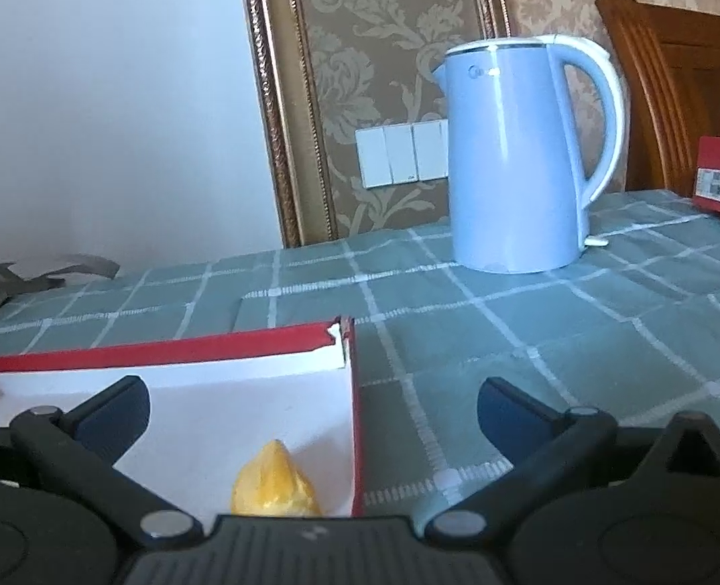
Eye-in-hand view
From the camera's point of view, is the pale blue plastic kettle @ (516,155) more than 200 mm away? Yes.
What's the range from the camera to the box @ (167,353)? Approx. 340 mm.
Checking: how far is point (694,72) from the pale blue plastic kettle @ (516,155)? Approx. 648 mm.
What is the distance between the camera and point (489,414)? Approx. 124 mm.
